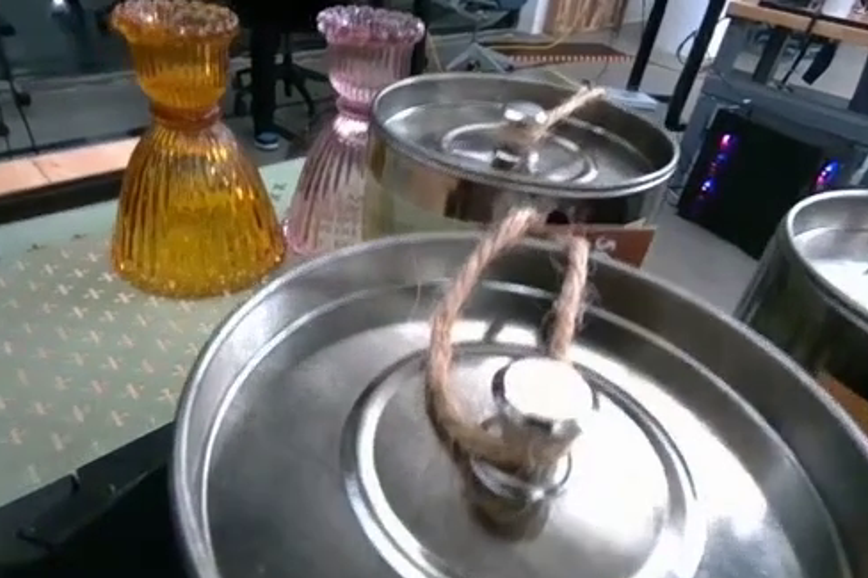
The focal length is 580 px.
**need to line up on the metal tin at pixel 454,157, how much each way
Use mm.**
Left by 1 millimeter, up by 45 millimeters.

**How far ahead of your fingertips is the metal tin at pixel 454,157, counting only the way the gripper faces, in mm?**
29 millimeters.

